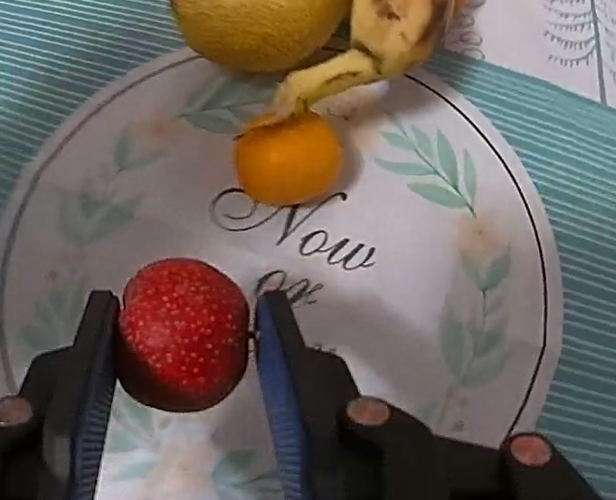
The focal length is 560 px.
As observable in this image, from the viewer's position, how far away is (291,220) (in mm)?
190

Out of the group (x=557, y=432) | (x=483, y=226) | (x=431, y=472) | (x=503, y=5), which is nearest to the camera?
(x=431, y=472)

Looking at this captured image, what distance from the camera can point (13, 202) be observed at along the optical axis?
0.606 ft

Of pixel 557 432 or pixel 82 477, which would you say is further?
pixel 557 432

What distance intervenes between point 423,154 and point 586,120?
0.264 ft

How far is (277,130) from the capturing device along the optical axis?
16.6cm

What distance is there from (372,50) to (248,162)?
5.2cm

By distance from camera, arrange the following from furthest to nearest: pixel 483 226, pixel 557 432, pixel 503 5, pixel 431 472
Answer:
pixel 503 5, pixel 483 226, pixel 557 432, pixel 431 472

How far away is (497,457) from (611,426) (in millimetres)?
123

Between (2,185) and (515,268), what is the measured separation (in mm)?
193

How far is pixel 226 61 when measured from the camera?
0.609ft

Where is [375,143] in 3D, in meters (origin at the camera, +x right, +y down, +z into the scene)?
(0.026, -0.039, 0.203)

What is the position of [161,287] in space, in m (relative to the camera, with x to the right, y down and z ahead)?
(-0.029, 0.008, 0.110)

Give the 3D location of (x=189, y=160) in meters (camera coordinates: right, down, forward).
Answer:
(-0.043, -0.032, 0.195)

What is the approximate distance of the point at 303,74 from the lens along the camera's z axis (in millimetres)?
162

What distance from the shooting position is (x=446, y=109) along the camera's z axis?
209 millimetres

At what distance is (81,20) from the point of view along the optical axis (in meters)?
0.217

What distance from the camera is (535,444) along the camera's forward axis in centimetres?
8.1

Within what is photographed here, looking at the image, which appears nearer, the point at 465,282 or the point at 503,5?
the point at 465,282

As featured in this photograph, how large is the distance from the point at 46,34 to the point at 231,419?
0.181 m

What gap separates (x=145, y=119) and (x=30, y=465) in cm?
15.6

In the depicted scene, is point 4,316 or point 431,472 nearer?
point 431,472

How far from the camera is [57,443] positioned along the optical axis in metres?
0.073
